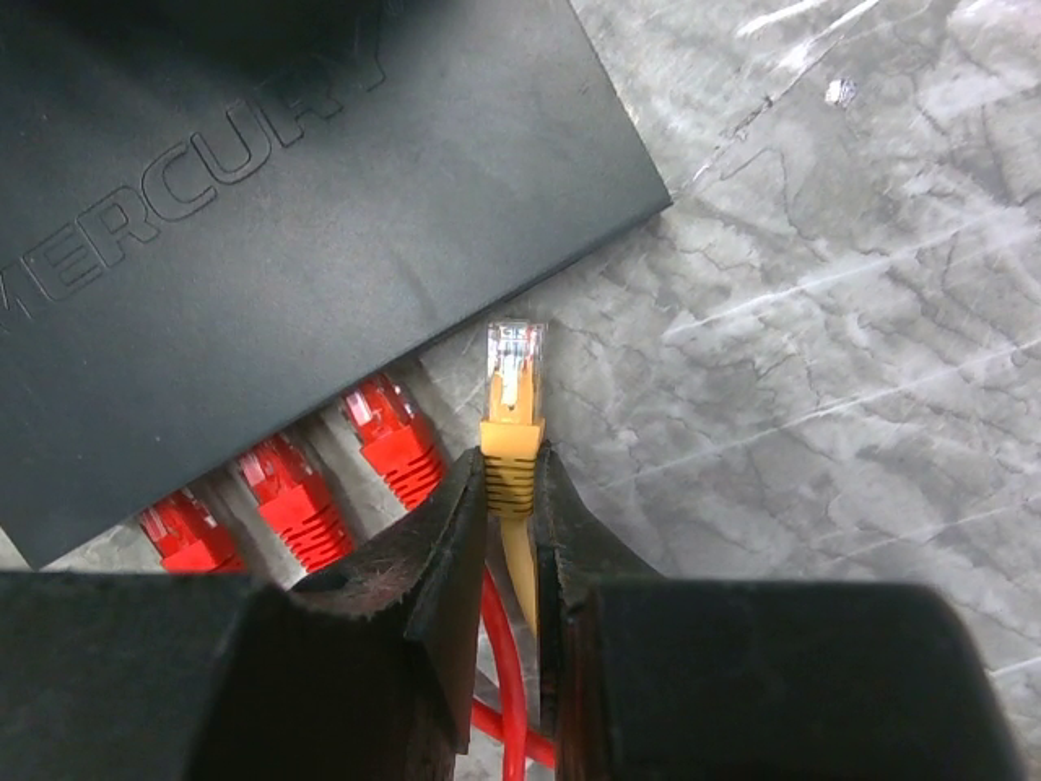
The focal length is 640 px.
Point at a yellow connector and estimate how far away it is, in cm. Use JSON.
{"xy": [514, 427], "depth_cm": 13.6}
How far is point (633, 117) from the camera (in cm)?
13.3
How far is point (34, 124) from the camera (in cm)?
12.1
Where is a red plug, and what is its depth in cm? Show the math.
Location: (290, 492)
Edges: (266, 518), (327, 487)
Span in pixels = √((327 − 266)² + (518 − 487)²) = 68 px
Physical span ≈ 1.5 cm
Distance = focal length × physical span / span in pixels = 640 × 1.5 / 68 = 14.1 cm
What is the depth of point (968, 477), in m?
0.143
